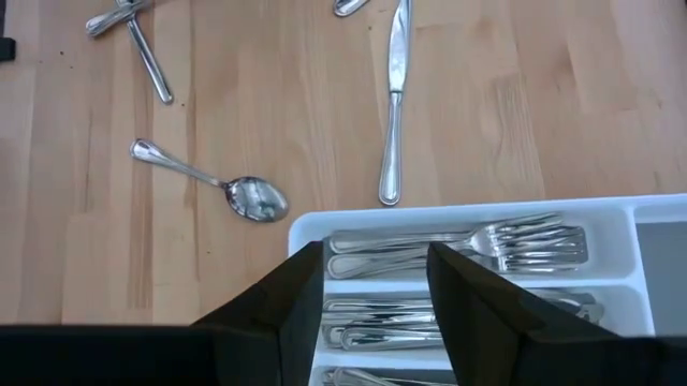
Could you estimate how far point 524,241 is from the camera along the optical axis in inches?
10.99

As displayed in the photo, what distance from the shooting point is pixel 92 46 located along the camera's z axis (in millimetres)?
384

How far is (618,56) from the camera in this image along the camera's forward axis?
32.4 centimetres

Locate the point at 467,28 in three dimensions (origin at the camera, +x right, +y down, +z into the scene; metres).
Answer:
(0.122, -0.167, 0.344)

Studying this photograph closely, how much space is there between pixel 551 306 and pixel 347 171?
0.27 metres

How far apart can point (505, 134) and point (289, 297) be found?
0.31 m

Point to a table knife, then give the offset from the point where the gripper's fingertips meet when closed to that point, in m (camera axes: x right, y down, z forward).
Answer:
(394, 102), offset (0.037, -0.109, 0.227)

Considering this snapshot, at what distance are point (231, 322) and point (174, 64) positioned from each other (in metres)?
0.39

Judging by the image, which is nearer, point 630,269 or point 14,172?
point 630,269

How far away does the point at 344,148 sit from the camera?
33.6cm

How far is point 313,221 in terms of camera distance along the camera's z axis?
0.922 feet

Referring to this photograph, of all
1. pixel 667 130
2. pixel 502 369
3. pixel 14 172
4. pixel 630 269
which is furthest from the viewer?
pixel 14 172

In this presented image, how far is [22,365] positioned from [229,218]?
310mm

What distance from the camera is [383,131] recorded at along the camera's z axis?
334 millimetres

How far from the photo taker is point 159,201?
34.5 centimetres

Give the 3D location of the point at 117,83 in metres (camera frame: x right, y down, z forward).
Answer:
(-0.247, -0.122, 0.373)

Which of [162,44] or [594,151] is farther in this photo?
[162,44]

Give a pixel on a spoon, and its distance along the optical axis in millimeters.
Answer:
(257, 198), 328 millimeters

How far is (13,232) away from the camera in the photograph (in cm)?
35.5
